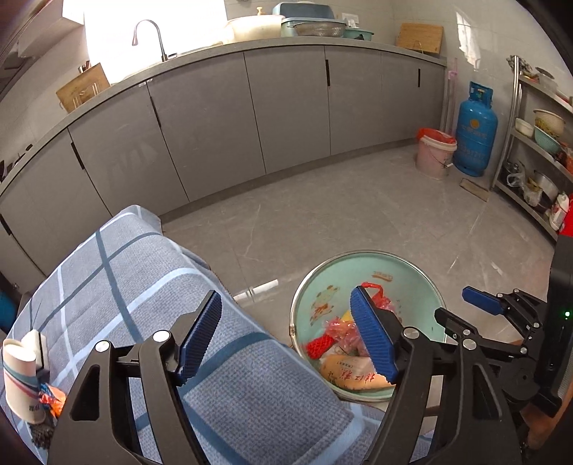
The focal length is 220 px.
For this image, determine the depth of point (321, 219). In cm, please.
97.0 centimetres
Okay, point (307, 337) versus point (410, 73): which one's closer to the camera?
point (307, 337)
Quick sanity check: point (255, 298) more than 150 centimetres out from the camera? (yes/no)
no
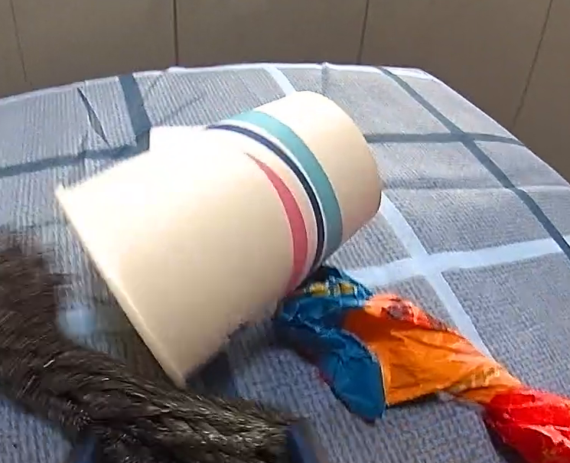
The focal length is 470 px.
For this image, determine the depth of point (433, 30). In cm, please.
98.4 centimetres
Okay, point (197, 213) versus point (63, 115): which one's closer to the camera?
point (197, 213)
Quick sanity check: point (110, 243) more than 20 centimetres out from the camera? (yes/no)
no
